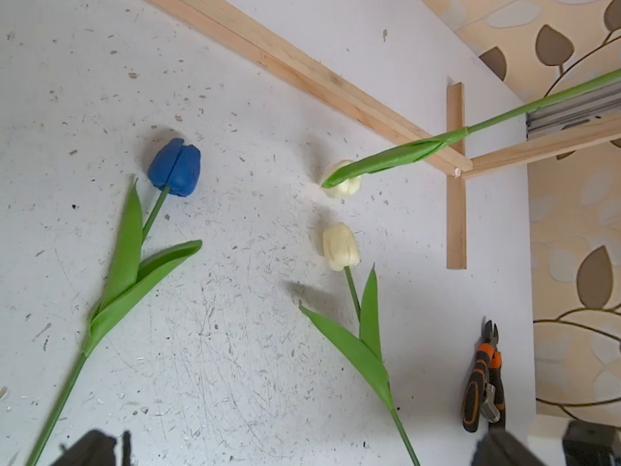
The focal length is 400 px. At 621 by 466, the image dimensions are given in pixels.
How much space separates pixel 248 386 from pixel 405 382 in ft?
0.72

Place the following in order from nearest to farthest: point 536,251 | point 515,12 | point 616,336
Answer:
point 515,12
point 616,336
point 536,251

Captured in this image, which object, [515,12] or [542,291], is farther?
[542,291]

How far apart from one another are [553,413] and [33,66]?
908 millimetres

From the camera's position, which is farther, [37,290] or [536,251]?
[536,251]

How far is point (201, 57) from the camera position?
35.6cm

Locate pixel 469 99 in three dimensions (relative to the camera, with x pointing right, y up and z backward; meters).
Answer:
(0.267, 0.211, -0.674)

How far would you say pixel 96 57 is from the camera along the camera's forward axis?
297 mm

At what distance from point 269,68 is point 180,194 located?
0.525 ft

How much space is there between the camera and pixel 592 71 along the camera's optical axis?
74.8 centimetres

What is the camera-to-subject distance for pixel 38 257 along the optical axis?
0.26 m

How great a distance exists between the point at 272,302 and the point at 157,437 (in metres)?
0.14

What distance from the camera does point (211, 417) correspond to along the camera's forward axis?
0.32m

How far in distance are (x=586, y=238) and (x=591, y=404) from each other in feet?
0.93

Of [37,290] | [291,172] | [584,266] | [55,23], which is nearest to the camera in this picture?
[37,290]

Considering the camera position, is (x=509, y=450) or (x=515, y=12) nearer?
(x=509, y=450)

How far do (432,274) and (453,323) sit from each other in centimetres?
7.5

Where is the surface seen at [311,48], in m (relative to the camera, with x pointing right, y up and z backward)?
(0.001, 0.197, -0.449)

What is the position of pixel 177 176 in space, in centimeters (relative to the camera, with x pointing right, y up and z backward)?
(-10.1, 4.0, -29.7)

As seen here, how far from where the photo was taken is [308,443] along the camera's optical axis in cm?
38.1

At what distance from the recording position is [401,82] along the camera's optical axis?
553mm

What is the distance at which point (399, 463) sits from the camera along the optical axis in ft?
1.50

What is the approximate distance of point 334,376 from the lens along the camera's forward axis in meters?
0.41
